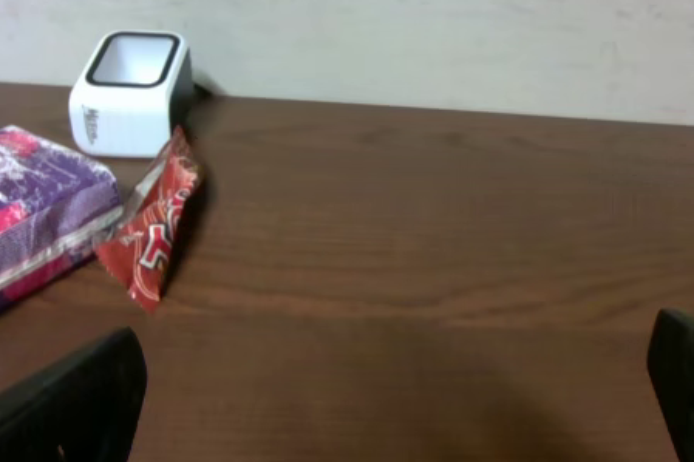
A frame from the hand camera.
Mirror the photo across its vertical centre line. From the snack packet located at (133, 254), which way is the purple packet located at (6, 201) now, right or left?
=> right
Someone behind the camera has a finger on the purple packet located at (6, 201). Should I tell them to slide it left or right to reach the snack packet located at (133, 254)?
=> right
